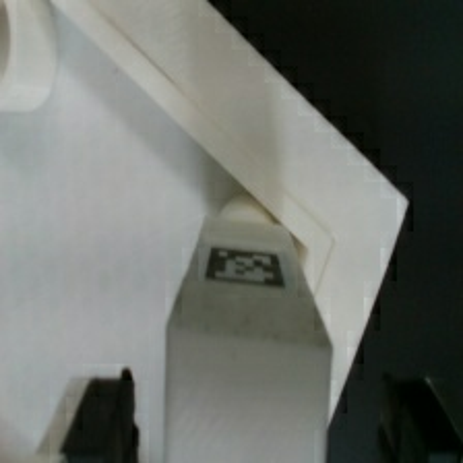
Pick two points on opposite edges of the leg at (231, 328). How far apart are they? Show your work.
Actual size ≈ 3.0 cm
Edges: (170, 328), (323, 328)
Size in pixels = 323 − 170 = 153 px
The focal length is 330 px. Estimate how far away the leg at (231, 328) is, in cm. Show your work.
Depth = focal length × actual size / size in pixels = 330 × 3.0 / 153 = 6.5 cm
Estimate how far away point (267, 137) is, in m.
0.122
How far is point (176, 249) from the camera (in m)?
0.154
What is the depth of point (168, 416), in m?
0.062
